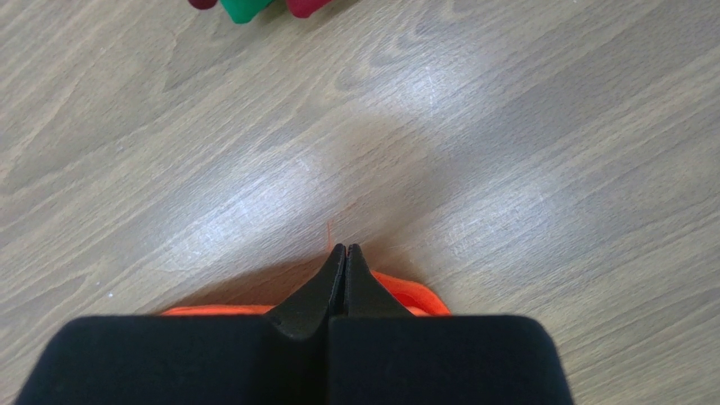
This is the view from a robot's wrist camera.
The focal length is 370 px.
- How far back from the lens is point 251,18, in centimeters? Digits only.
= 18.1
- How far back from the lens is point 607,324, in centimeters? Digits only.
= 21.5
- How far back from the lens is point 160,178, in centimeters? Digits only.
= 22.1
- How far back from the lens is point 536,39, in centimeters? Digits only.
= 19.0
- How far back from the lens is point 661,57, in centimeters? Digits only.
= 18.6
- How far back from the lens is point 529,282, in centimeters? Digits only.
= 21.4
